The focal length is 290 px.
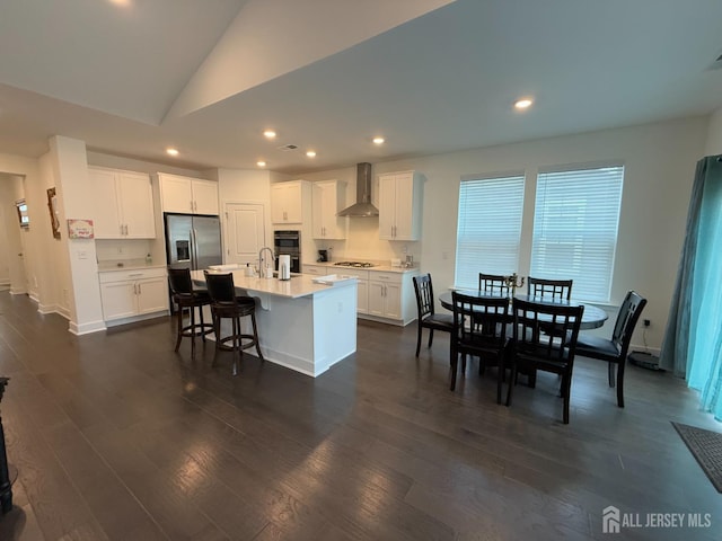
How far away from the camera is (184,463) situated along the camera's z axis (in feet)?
6.15

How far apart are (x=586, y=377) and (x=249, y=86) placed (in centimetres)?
439

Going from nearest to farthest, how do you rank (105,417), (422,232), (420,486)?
(420,486) < (105,417) < (422,232)

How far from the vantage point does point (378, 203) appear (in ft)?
17.2

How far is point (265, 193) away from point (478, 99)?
4.46 metres

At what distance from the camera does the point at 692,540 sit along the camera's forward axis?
4.71 ft

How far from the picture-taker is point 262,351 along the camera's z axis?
3494 millimetres

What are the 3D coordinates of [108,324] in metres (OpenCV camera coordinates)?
(-4.01, 0.85, 4.65)

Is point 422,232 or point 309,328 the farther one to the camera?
point 422,232

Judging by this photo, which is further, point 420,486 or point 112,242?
point 112,242

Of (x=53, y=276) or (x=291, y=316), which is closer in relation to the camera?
(x=291, y=316)

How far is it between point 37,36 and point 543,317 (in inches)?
197

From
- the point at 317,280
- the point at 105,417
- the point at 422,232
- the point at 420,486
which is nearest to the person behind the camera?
the point at 420,486

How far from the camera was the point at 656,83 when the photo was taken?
2525 mm

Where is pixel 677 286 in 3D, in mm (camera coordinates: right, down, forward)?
(3356, 173, 3102)

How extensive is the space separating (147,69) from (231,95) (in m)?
1.03

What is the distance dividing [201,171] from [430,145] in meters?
4.59

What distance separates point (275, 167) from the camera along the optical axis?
5789 mm

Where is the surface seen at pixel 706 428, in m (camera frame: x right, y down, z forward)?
(2.65, 1.21, 2.24)

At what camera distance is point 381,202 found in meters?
5.02

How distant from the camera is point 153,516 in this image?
152cm

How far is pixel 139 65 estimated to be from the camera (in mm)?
2916

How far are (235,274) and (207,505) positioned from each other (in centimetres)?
271
